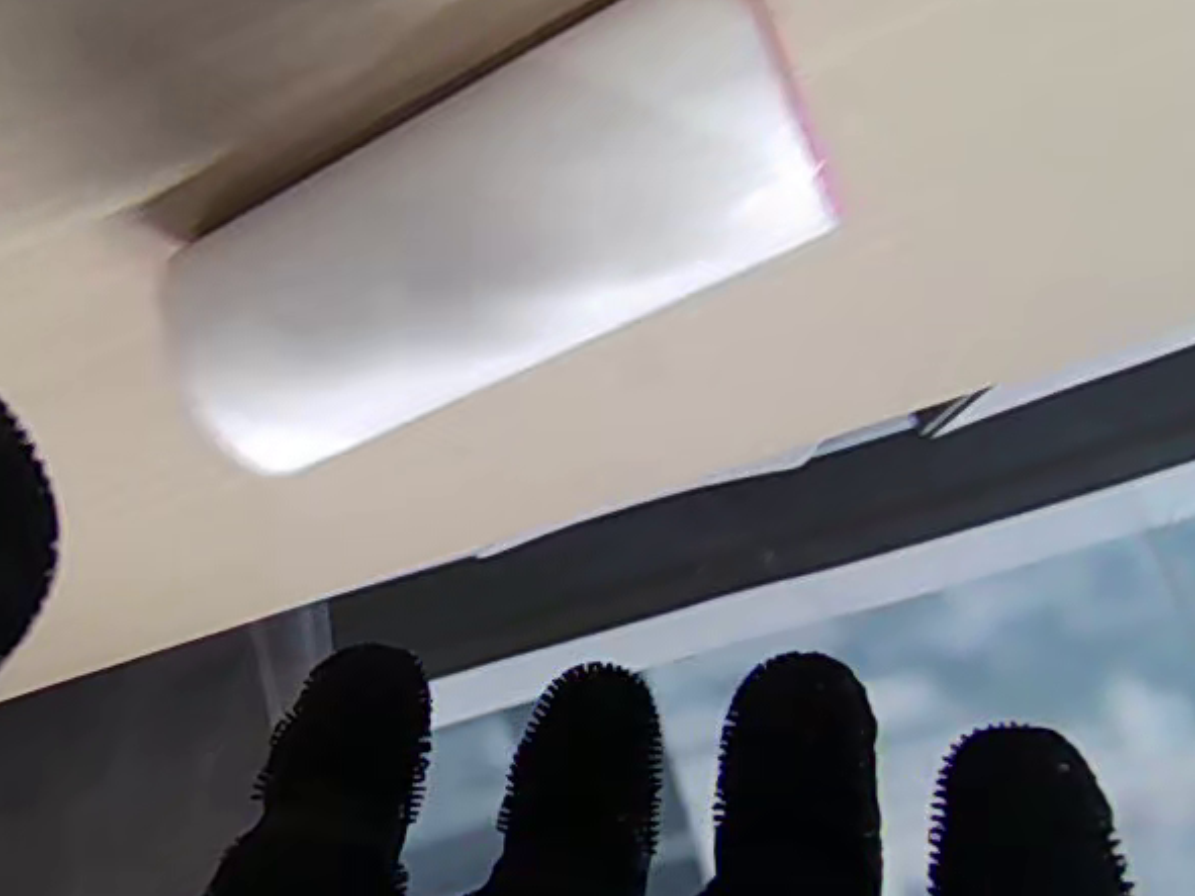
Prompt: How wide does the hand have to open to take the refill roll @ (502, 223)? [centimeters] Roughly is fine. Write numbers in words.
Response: Four centimetres

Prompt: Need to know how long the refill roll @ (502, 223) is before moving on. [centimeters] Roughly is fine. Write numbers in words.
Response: Ten centimetres

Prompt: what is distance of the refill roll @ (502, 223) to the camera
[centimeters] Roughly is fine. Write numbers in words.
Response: Sixteen centimetres

